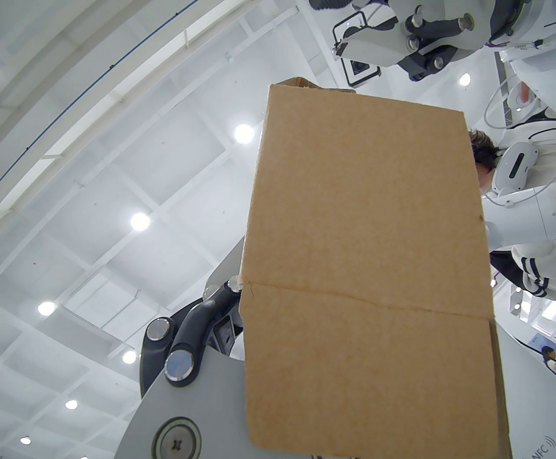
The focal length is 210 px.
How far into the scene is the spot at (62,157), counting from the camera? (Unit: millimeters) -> 3600 mm
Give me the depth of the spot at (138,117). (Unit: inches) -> 137.8 in
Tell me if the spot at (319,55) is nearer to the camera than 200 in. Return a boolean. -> True
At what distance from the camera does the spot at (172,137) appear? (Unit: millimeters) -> 3645 mm
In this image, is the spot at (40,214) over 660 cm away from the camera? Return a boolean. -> False
